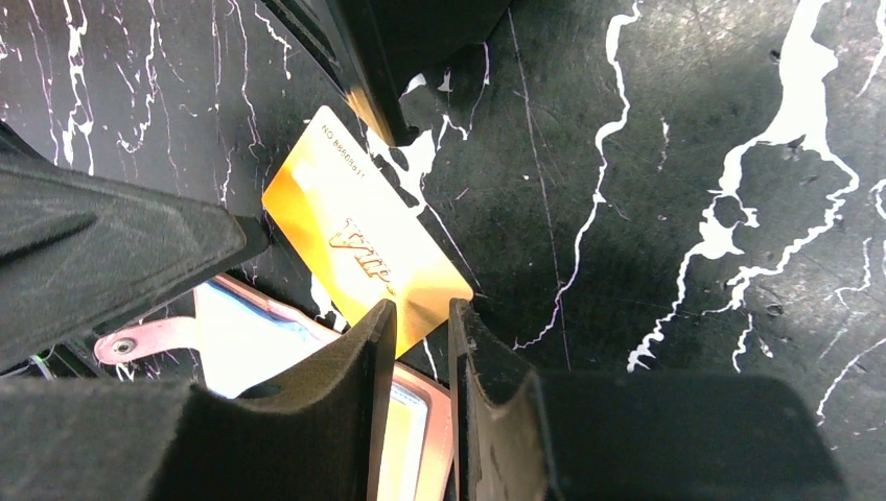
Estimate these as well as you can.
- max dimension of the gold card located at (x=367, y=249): 3 inches
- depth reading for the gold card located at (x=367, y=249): 7 inches
